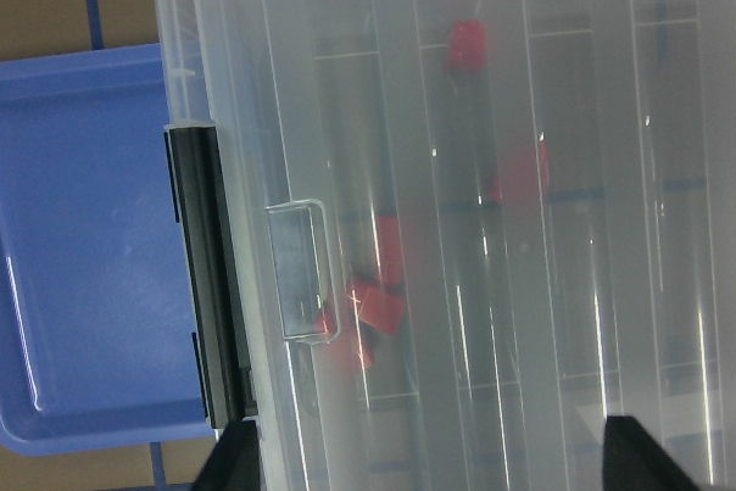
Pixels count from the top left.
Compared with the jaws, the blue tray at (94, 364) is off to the left.
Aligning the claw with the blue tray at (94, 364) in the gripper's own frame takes 27.1 cm left and 10.2 cm down.
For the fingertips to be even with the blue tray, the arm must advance 32.9 cm.
